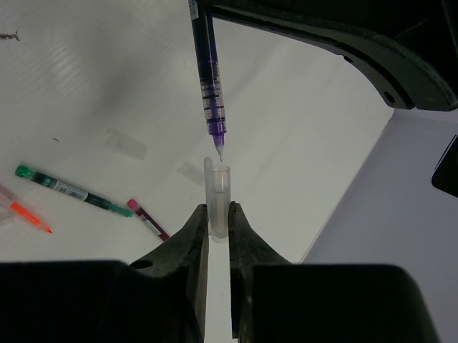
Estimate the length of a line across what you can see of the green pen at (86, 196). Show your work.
Real span ≈ 11.6 cm
Edge pixels: (16, 169), (133, 214)
Span in the image = √((133 − 16)² + (214 − 169)²) = 125 px
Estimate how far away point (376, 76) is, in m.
0.137
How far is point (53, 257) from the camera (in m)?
0.263
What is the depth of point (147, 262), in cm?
7.5
